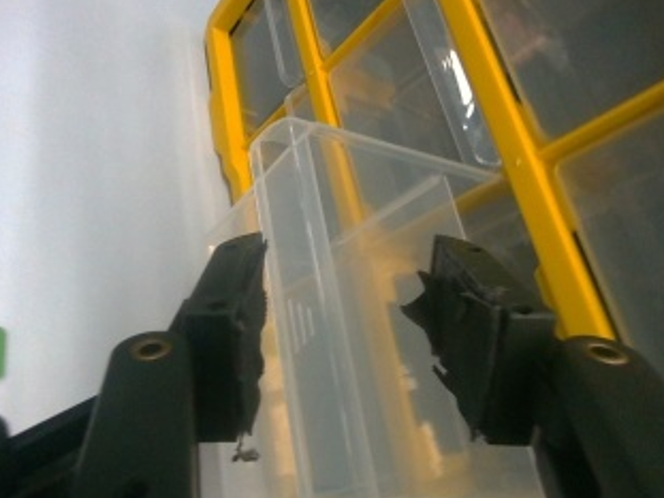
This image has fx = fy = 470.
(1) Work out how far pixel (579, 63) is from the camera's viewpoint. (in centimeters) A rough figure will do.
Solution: 18 cm
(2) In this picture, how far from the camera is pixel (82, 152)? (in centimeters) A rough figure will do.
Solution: 29 cm
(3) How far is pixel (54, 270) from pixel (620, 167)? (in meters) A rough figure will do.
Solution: 0.28 m
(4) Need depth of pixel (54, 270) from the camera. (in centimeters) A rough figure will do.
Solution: 25 cm
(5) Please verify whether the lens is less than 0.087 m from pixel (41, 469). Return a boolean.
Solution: true
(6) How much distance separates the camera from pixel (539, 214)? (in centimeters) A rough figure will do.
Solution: 18 cm
